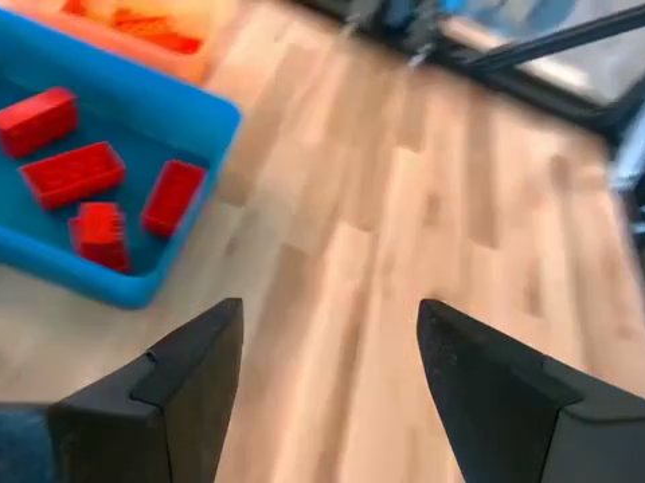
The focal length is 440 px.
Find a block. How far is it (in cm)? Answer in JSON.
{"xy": [28, 125], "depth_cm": 34.4}
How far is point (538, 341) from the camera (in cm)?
41.6
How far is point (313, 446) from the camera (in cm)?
30.4
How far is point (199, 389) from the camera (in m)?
0.074
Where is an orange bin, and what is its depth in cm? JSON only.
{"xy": [186, 24], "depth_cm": 46.7}
